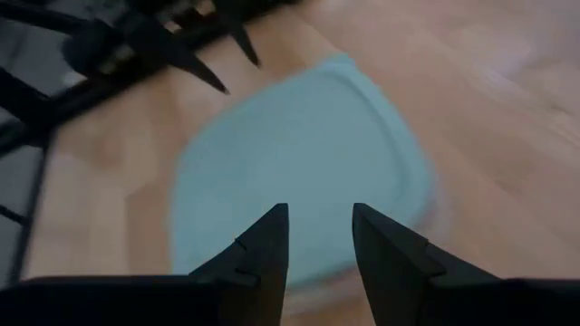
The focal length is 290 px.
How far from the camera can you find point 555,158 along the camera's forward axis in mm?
213

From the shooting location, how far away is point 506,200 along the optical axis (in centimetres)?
20.7

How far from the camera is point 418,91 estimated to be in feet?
0.946

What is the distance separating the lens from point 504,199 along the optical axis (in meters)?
0.207

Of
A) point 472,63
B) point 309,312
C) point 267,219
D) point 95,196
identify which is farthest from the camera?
point 95,196

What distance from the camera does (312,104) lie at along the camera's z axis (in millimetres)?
227

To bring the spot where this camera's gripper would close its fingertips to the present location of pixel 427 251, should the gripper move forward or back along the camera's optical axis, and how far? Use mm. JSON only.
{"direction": "back", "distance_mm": 41}

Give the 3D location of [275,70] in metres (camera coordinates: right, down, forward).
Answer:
(-0.023, -0.122, 0.379)

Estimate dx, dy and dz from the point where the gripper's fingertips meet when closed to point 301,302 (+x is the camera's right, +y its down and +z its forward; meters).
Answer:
(-0.004, 0.079, 0.099)

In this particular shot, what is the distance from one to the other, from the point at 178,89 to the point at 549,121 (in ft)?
1.390

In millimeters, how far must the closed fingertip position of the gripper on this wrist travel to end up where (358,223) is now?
19

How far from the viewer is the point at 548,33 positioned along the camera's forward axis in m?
0.283

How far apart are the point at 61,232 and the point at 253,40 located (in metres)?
0.349

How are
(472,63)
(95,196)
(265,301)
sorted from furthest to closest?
(95,196)
(472,63)
(265,301)

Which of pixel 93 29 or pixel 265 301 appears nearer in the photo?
pixel 265 301

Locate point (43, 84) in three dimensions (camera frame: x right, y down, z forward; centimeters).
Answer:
(-39.8, -12.7, 46.3)

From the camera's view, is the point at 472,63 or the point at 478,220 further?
the point at 472,63

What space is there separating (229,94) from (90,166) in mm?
205

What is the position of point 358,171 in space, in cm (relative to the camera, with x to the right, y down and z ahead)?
(4.3, 0.5, 19.2)

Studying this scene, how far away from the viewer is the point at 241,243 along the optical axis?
7.2cm

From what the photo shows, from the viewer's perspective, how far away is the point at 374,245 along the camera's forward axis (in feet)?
0.268

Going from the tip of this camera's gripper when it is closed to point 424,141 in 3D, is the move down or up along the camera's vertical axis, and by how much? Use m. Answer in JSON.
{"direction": "up", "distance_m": 0.038}

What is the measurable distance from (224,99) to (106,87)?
0.237 m

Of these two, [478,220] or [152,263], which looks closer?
[478,220]

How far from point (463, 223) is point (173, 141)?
0.313 metres

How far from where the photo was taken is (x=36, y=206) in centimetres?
36.5

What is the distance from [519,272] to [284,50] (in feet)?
1.142
